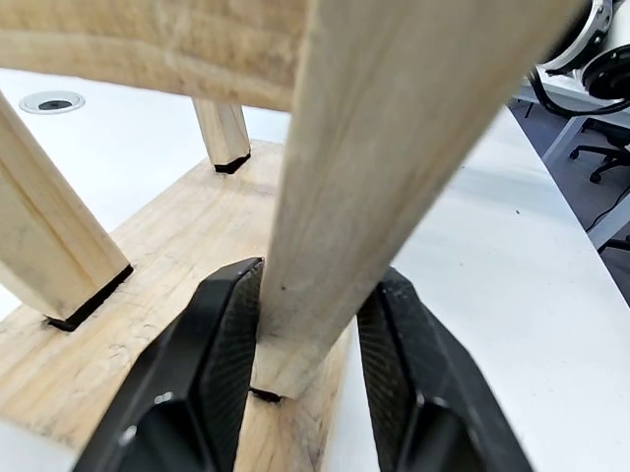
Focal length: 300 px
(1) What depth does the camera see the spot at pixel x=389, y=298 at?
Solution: 6.8 cm
